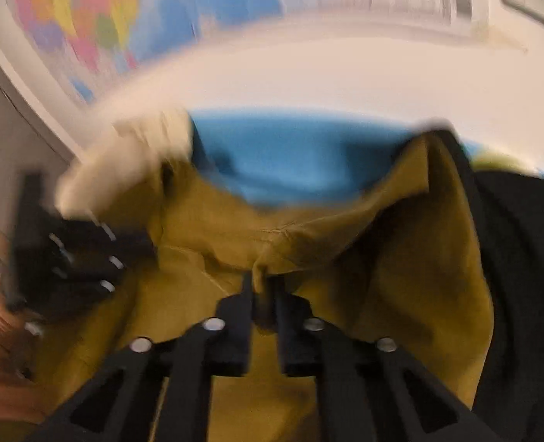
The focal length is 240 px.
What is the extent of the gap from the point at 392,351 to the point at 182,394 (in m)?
0.063

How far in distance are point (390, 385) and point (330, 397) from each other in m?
0.018

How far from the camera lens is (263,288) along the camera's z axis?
0.336 feet

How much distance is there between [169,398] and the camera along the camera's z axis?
4.4cm

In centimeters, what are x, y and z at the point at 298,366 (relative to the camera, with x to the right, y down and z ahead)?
(0.9, 4.5, 6.3)

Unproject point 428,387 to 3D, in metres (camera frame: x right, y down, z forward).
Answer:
(0.045, 0.047, 0.044)

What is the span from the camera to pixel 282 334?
75mm

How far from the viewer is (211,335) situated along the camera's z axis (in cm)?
7.0

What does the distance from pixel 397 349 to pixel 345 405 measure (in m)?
0.029

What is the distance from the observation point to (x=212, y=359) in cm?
6.5

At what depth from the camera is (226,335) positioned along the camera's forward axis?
7.5 centimetres

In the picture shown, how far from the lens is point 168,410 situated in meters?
0.040

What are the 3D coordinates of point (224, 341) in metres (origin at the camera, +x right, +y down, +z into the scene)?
(-0.016, 0.041, 0.073)

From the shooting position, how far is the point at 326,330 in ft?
0.238

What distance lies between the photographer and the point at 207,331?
0.072m
